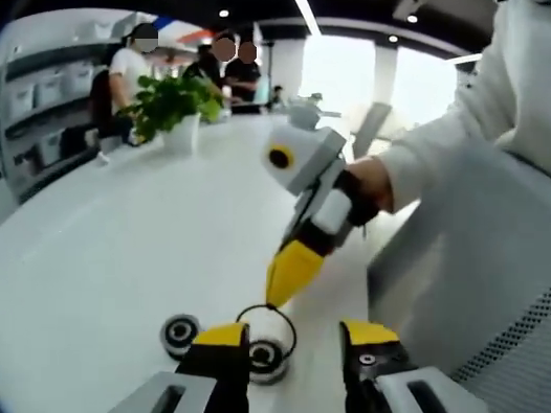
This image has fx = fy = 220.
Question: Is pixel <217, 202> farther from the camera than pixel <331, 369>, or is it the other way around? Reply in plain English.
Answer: As for pixel <217, 202> and pixel <331, 369>, the farther away is pixel <217, 202>.

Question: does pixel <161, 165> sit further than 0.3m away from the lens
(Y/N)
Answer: Y

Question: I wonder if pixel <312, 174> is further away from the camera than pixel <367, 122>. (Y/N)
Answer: N

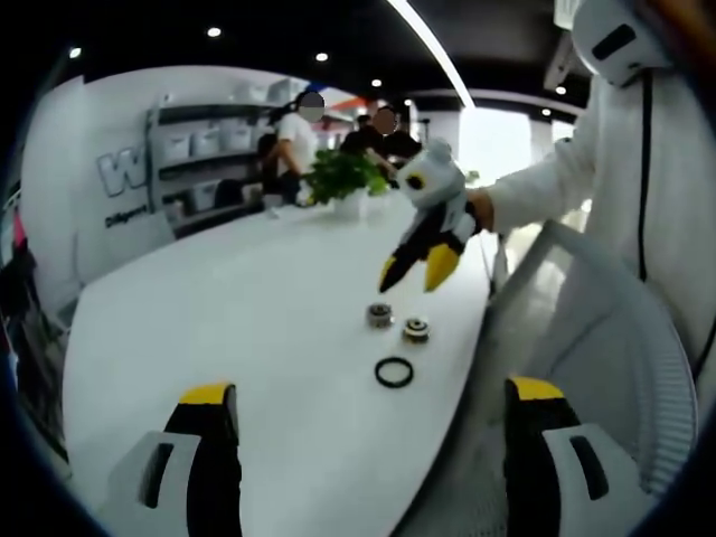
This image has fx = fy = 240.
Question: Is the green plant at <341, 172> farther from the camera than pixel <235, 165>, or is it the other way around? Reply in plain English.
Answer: As for the green plant at <341, 172> and pixel <235, 165>, the farther away is pixel <235, 165>.

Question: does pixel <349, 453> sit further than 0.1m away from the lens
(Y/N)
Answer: Y

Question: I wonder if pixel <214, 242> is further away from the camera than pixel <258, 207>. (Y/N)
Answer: N

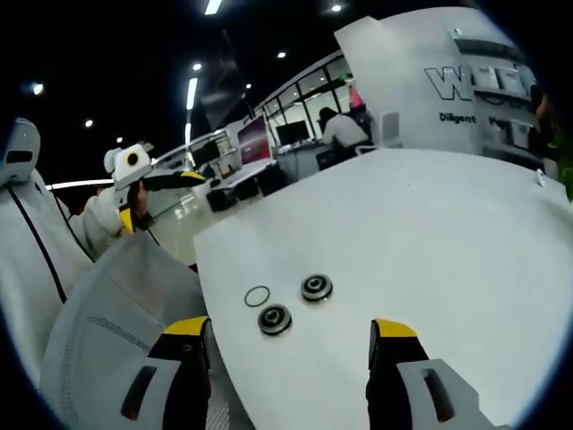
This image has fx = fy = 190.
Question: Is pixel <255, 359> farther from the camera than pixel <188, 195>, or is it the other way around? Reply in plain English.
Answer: As for pixel <255, 359> and pixel <188, 195>, the farther away is pixel <188, 195>.

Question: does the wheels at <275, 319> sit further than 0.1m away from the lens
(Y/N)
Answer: Y

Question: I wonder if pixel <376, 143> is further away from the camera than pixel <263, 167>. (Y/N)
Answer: Y

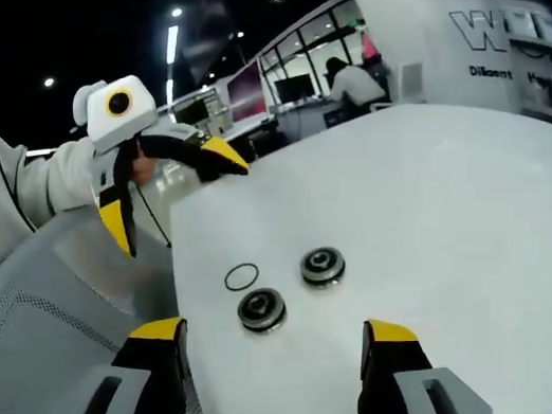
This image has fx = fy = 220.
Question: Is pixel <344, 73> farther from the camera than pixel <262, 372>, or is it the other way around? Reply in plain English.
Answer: As for pixel <344, 73> and pixel <262, 372>, the farther away is pixel <344, 73>.

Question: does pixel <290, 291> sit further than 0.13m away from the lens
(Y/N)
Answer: Y

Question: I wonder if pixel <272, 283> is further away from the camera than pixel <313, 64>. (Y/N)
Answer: N

